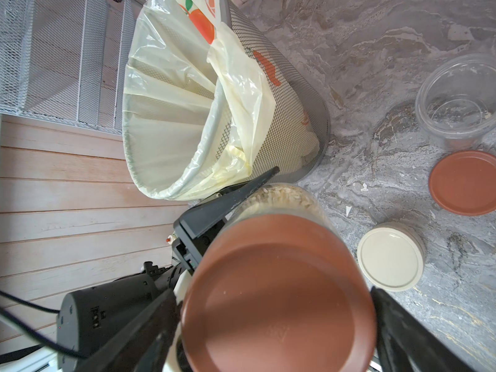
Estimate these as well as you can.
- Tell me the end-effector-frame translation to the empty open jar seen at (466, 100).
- right by 27.0 centimeters, up by 5.5 centimeters, forward by 25.3 centimeters
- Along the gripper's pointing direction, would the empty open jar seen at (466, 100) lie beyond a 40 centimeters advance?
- nope
